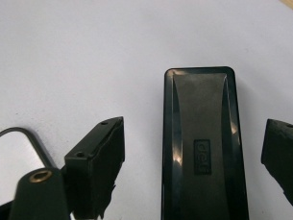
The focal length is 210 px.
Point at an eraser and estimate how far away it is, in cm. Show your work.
Position in the image: (204, 154)
Edge pixels: (163, 148), (241, 148)
Size in pixels = 241 - 163 = 78 px
Actual size ≈ 4.7 cm
Distance from the camera = focal length * actual size / size in pixels = 210 * 4.7 / 78 = 12.7 cm
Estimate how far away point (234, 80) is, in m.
0.138
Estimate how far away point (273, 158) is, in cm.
9.0
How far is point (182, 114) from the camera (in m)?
0.134
